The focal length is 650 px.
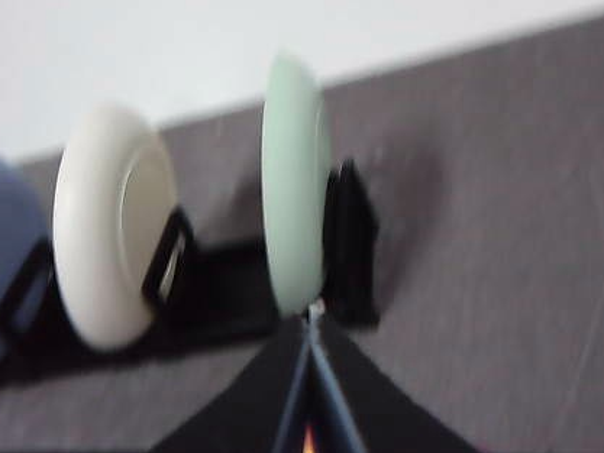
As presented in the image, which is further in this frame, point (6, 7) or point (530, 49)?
point (6, 7)

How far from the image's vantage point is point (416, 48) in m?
0.778

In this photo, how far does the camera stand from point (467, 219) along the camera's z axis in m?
0.533

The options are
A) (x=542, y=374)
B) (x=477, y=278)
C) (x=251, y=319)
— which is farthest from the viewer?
(x=251, y=319)

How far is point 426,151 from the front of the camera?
2.035 ft

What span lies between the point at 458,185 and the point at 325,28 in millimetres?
315

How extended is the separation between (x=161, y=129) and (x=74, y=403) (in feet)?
1.389

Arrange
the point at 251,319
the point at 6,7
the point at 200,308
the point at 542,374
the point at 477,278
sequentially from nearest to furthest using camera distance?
the point at 542,374
the point at 477,278
the point at 251,319
the point at 200,308
the point at 6,7

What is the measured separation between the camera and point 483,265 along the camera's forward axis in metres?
0.492

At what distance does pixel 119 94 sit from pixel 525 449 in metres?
0.697

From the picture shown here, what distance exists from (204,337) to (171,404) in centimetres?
5.5

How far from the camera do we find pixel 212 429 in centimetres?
8.6

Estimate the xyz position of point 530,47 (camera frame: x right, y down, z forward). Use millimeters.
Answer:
(243, -191, 686)

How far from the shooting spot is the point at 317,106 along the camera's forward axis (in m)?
0.450

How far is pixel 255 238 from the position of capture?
606 millimetres

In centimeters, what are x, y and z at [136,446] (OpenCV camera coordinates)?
(-12.1, 16.2, 49.1)

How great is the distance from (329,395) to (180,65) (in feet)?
2.600

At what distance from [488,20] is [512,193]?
301 mm

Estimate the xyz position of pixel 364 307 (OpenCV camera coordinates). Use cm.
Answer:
(4.6, 5.9, 47.9)

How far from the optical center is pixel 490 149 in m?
0.586

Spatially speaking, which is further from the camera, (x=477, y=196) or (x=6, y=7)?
(x=6, y=7)

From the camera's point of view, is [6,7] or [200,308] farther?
[6,7]

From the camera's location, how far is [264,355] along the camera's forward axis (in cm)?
10.8
